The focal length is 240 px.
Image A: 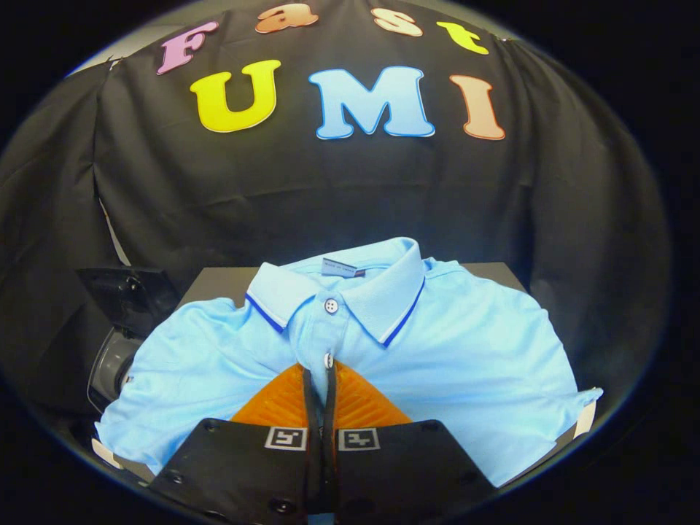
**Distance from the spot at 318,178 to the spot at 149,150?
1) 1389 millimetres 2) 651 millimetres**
2) 651 millimetres

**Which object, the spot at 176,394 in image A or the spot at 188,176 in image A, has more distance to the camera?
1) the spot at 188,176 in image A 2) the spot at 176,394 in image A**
1) the spot at 188,176 in image A

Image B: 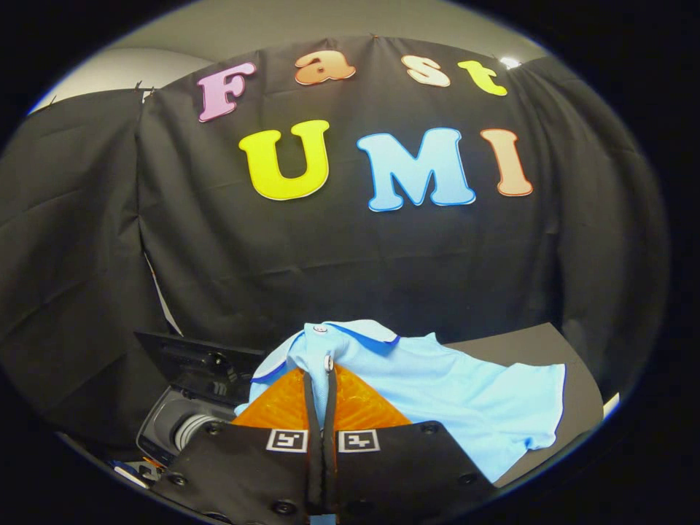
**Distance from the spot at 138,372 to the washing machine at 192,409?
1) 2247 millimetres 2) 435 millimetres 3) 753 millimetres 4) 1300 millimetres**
2) 435 millimetres

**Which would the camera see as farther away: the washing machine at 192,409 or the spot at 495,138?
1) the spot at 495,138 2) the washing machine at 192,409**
1) the spot at 495,138

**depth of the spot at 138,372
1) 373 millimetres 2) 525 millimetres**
2) 525 millimetres

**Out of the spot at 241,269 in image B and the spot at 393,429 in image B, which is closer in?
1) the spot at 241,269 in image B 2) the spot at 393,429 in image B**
2) the spot at 393,429 in image B

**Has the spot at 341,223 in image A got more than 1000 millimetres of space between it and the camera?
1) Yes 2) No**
2) No

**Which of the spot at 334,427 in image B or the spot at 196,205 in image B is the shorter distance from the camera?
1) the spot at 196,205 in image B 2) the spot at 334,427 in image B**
2) the spot at 334,427 in image B

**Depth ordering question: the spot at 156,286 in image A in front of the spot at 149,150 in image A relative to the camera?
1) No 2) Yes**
2) Yes

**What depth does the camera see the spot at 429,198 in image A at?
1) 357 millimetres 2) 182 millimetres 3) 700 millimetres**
3) 700 millimetres

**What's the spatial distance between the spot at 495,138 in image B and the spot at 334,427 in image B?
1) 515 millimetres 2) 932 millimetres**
2) 932 millimetres

